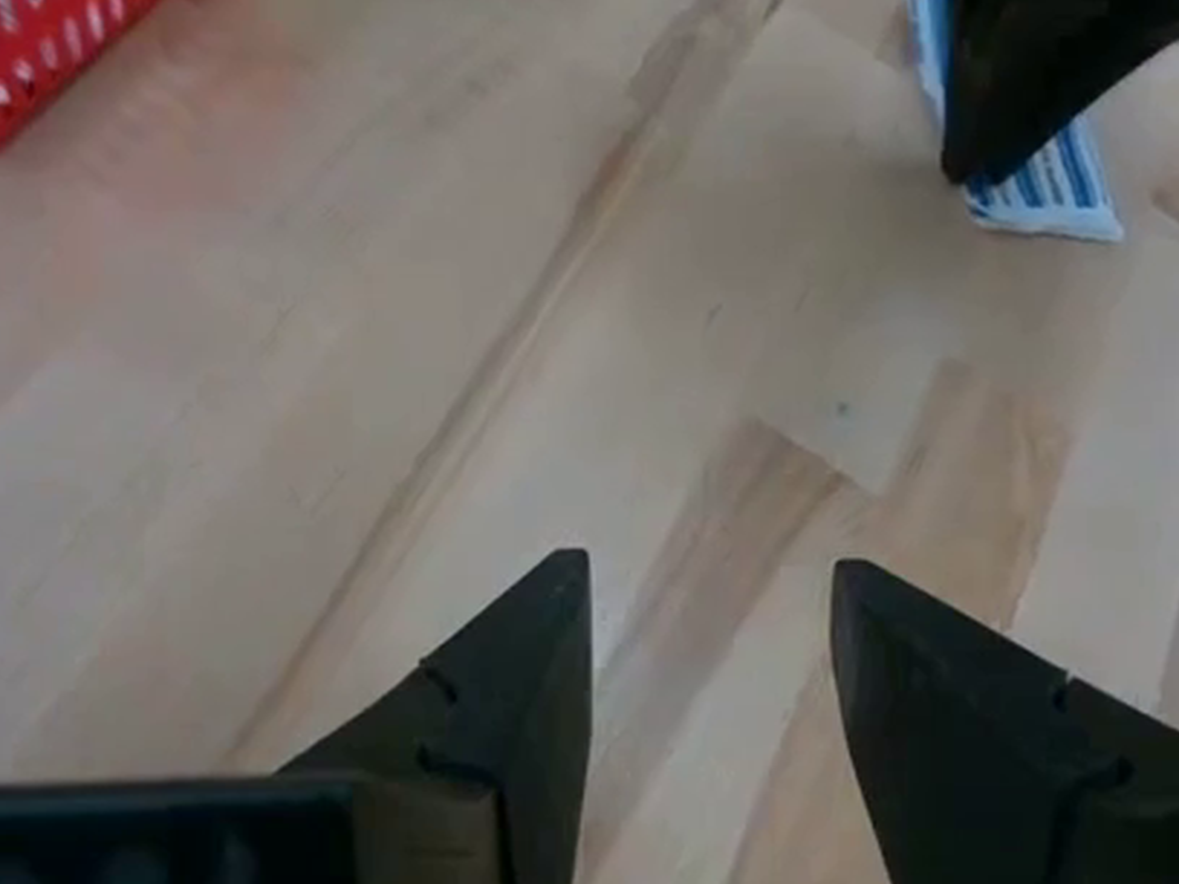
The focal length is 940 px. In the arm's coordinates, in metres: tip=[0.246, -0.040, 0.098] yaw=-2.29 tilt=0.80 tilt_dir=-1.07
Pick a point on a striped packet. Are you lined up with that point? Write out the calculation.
Striped packet: at (1050, 197)
Spot straight below the gripper: (532, 694)
Gap right in the picture ≈ 0.146 m
Gap up in the picture ≈ 0.145 m
Picture right, in the arm's axes = (cos(yaw), sin(yaw)) = (cos(-2.29), sin(-2.29)) = (-0.659, -0.752)
Picture up, in the arm's axes = (-sin(yaw), cos(yaw)) = (0.752, -0.659)
Move = gap right * picture right + gap up * picture up = 0.146 * (-0.659, -0.752) + 0.145 * (0.752, -0.659) = (0.013, -0.205) m
New position = tip + move = (0.246, -0.040) + (0.013, -0.205) = (0.259, -0.245) m
Distance to move = sqrt(0.013^2 + (-0.205)^2) = 0.205 m
Lined up (within 0.02 m)? 0.205 >= 0.02, so no
